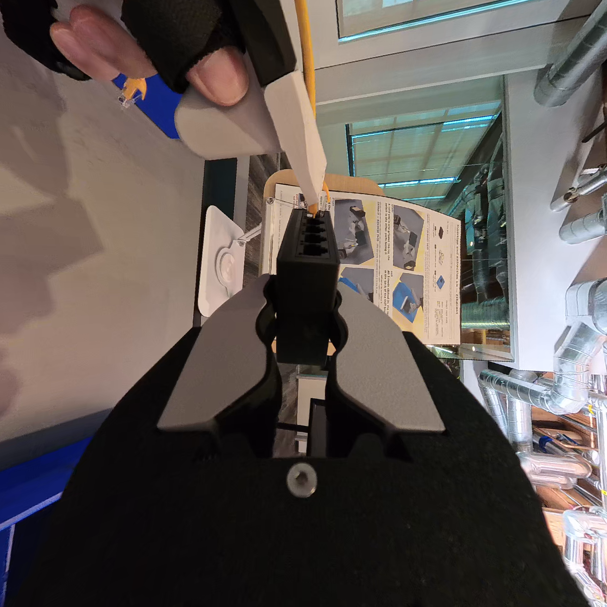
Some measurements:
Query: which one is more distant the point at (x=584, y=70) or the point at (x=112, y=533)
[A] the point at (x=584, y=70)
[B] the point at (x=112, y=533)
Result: A
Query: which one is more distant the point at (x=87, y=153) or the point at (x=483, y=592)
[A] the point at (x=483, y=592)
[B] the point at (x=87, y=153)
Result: B
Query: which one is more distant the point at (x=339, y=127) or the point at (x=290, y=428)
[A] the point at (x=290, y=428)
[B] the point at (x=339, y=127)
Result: B
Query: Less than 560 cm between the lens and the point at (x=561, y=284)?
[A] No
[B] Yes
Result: B
